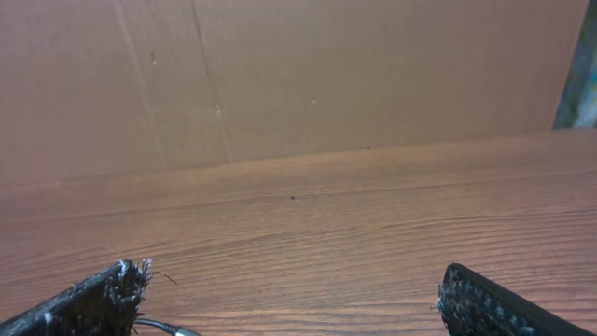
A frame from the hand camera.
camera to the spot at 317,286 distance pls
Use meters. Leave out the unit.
0.320
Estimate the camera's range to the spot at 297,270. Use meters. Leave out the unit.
0.345
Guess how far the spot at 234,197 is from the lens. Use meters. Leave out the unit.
0.511
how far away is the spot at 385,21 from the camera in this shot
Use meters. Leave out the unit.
0.523
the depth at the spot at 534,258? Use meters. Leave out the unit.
0.315
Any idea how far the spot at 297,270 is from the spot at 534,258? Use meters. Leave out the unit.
0.253
